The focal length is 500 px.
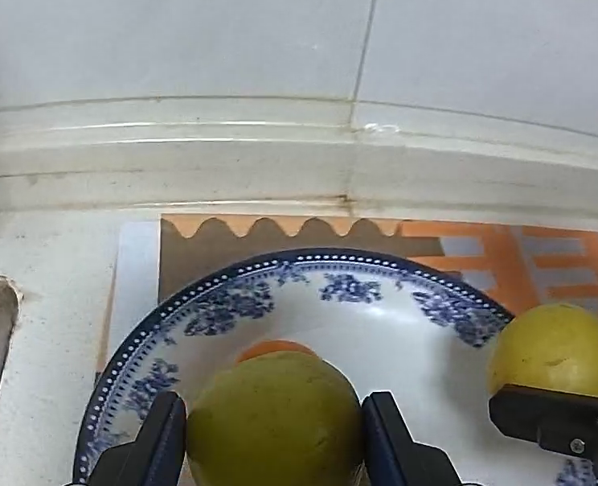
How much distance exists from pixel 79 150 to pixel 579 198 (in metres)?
0.336

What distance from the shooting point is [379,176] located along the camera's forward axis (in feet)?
0.953

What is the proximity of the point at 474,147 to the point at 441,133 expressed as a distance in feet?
0.076

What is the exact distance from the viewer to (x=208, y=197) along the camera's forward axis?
0.915 feet

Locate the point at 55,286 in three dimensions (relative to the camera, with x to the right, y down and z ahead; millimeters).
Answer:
(-121, 20, 226)

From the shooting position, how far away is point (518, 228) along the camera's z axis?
0.977ft

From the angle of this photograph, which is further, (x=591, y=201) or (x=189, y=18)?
(x=591, y=201)

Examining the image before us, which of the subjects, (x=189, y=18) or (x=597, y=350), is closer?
(x=597, y=350)

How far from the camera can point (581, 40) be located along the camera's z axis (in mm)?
252

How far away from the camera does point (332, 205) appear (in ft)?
0.944

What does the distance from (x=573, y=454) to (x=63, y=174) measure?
10.74 inches

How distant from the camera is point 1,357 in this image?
0.203 m

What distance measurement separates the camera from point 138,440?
0.091 metres

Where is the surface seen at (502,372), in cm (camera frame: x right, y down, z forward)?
(7.2, 4.4, 15.9)

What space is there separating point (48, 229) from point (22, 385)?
3.87 inches

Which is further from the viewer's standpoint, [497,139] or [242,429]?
[497,139]

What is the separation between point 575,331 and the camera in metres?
0.152
